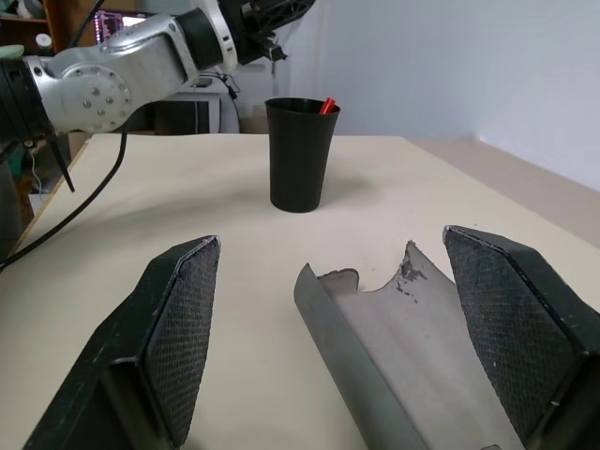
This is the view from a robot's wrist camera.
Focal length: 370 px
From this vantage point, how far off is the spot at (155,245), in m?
Depth: 0.334 m.
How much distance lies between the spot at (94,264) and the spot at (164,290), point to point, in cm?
It comes to 27.8 cm.
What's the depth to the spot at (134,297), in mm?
It's about 65 mm away.
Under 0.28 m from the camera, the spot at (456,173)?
no
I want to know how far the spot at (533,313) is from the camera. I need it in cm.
Somewhere near 6.5 cm.
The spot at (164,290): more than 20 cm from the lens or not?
no
